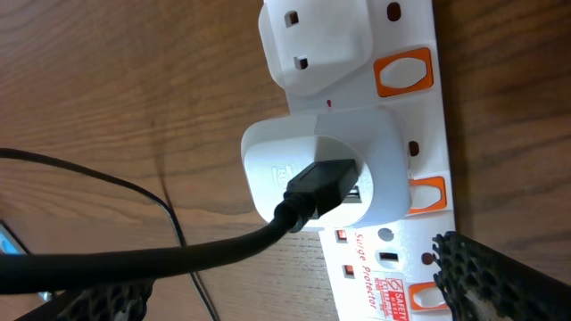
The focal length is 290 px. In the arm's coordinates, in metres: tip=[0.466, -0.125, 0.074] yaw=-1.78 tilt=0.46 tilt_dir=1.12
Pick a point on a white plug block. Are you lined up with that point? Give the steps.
White plug block: at (316, 34)
Where the gripper would land: (311, 226)
Offset right in the image ≈ -0.011 m
Offset up in the image ≈ 0.074 m
Image right, in the arm's axes = (cos(yaw), sin(yaw)) = (cos(-1.78), sin(-1.78)) = (-0.208, -0.978)
Image up, in the arm's axes = (-sin(yaw), cos(yaw)) = (0.978, -0.208)
Move = offset right * image right + offset up * image up = -0.011 * (-0.208, -0.978) + 0.074 * (0.978, -0.208) = (0.075, -0.005) m
Target = tip + move = (0.466, -0.125) + (0.075, -0.005) = (0.541, -0.130) m
Distance to move = sqrt(0.075^2 + (-0.005)^2) = 0.075 m
Lined up (within 0.02 m)? 0.075 >= 0.02, so no
